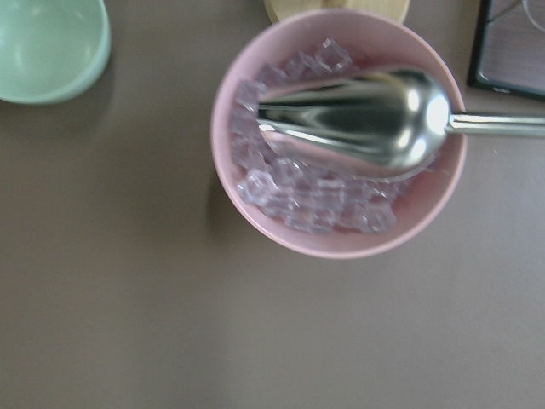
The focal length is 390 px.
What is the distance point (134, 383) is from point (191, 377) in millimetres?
56

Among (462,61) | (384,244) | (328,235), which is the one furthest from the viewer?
(462,61)

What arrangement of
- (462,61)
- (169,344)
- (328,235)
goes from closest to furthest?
(328,235), (169,344), (462,61)

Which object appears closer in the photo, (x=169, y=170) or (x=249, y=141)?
(x=249, y=141)

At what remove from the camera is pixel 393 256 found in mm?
401

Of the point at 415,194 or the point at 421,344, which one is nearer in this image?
the point at 415,194

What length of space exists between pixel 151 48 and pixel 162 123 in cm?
7.8

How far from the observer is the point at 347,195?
1.161ft

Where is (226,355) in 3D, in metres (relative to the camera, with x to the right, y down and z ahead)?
(-0.046, 0.152, 0.391)

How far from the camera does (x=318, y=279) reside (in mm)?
397

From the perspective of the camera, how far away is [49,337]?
1.269ft

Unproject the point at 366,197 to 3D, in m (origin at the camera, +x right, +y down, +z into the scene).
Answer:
(0.084, -0.005, 0.355)

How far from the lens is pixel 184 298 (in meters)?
0.392

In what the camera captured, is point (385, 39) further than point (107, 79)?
No

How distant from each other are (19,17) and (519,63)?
1.710ft

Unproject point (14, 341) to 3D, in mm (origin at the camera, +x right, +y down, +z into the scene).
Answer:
(-255, 136, 386)

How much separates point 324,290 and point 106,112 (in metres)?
0.284

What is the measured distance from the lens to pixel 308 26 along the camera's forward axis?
0.325 m

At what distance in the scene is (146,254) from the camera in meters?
0.392

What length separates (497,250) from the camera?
40.5 centimetres

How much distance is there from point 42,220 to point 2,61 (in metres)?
0.165

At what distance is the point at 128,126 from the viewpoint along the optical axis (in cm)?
39.7

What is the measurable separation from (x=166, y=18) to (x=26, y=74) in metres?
0.151
